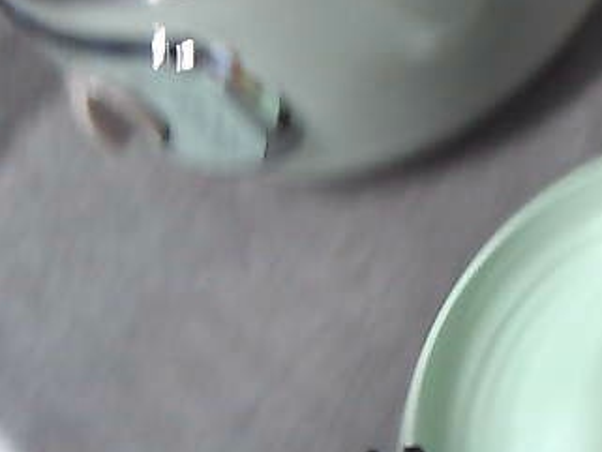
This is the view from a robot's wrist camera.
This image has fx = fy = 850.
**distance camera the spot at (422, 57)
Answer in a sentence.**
The spot at (422, 57) is at a depth of 27.7 centimeters.

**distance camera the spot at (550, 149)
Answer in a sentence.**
The spot at (550, 149) is at a depth of 32.2 centimeters.

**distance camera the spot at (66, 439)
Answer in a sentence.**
The spot at (66, 439) is at a depth of 37.9 centimeters.

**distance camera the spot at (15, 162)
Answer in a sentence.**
The spot at (15, 162) is at a depth of 46.4 centimeters.

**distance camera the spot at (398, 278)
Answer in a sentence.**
The spot at (398, 278) is at a depth of 33.2 centimeters.

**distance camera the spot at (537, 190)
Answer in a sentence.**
The spot at (537, 190) is at a depth of 31.8 centimeters.

